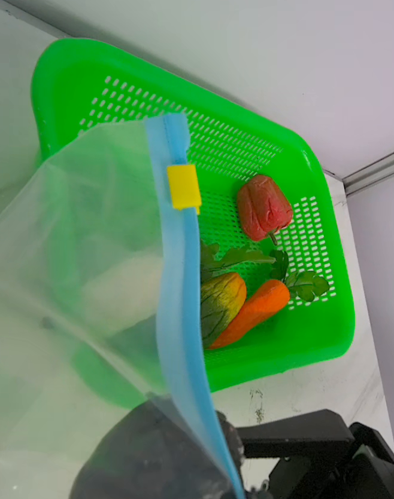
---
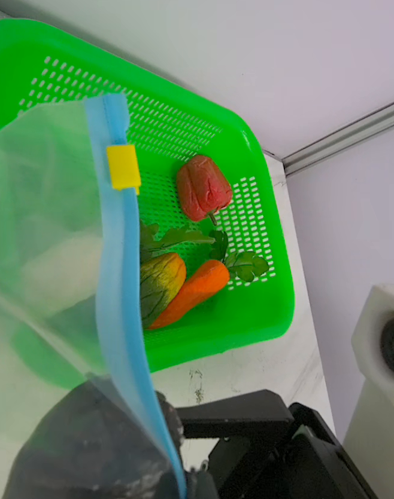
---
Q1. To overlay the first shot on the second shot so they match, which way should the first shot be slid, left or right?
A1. left

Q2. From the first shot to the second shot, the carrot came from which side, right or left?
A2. right

